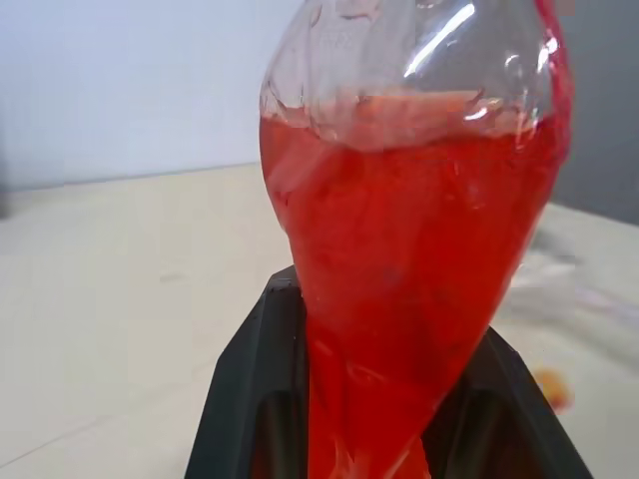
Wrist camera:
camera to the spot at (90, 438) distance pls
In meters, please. Somewhere near 0.181 meters.
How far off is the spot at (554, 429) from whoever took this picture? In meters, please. About 0.060 meters.
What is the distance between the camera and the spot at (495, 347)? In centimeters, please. Roughly 7.1 centimeters.
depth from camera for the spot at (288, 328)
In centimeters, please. The spot at (288, 328) sits about 6.7 centimeters away.
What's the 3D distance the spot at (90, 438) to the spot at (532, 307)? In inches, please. About 12.2 inches, straight-line.
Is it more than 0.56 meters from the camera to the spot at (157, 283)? No
